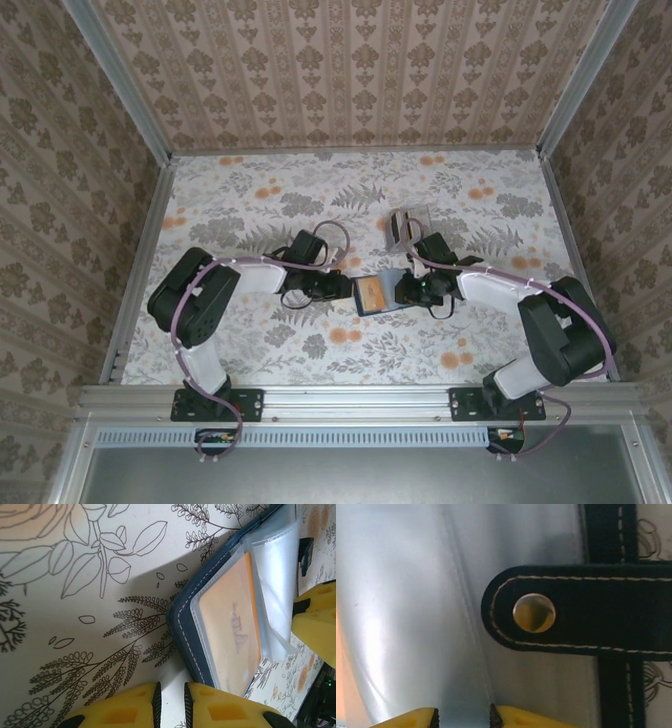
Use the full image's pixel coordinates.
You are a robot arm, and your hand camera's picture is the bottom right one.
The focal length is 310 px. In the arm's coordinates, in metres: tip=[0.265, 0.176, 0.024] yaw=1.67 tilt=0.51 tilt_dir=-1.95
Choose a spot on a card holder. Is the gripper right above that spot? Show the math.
Card holder: at (443, 573)
Where the gripper would land: (469, 716)
Offset right in the picture: about -0.007 m
Offset up in the picture: about 0.045 m
Picture right, in the arm's axes = (cos(yaw), sin(yaw)) = (cos(1.67), sin(1.67)) = (-0.099, 0.995)
Picture up, in the arm's axes = (-sin(yaw), cos(yaw)) = (-0.995, -0.099)
Move = offset right * picture right + offset up * picture up = -0.007 * (-0.099, 0.995) + 0.045 * (-0.995, -0.099) = (-0.044, -0.011) m
New position = tip + move = (0.265, 0.176) + (-0.044, -0.011) = (0.221, 0.165) m
Distance to move = sqrt((-0.044)^2 + (-0.011)^2) = 0.045 m
Lined up (within 0.02 m)? 0.045 >= 0.02, so no
